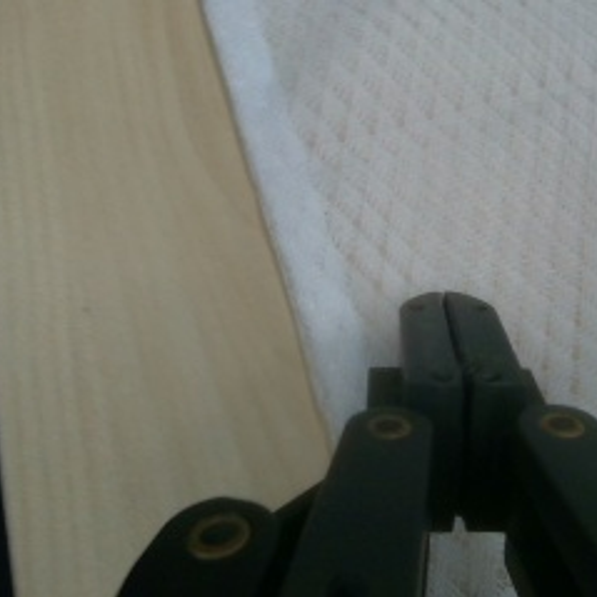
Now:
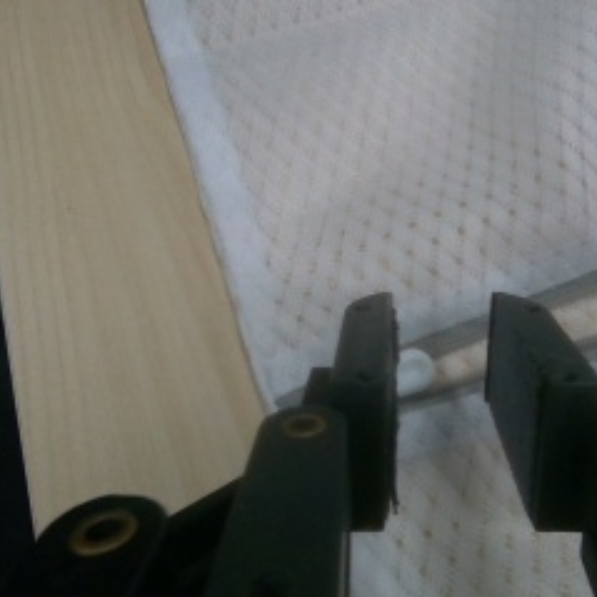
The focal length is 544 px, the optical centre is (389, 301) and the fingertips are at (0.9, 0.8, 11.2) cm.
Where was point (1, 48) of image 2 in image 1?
[1, 76]
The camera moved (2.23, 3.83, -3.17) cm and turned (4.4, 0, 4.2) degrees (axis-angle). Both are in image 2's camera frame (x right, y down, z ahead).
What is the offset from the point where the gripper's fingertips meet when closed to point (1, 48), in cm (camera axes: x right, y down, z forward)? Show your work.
Match in image 1: (1, 76)
Lens distortion: small
Corrected for the turn = (1, 76) rotated by (-4.4, 0, -4.2) degrees = (-2, 151)
Shift in y = 151 - 48 = 103 px
Pixels from centre = 151 - 301 = -150 px
Depth = (focal length * move down - pixels from centre * move ahead) / shift = (544 * 3.83 - (-150) * (-3.17)) / 103 = (2083.52 - 475.5) / 103 = 1608.02 / 103 = 15.6 cm
Right of the camera ≈ -11.3 cm
Down from the camera ≈ -7.3 cm
Offset = (right, down, depth) - fingertips = (-11.3, -7.3, 15.6) - (0.9, 0.8, 11.2) = (-12.2, -8.1, 4.4) cm
Between the fingers? no
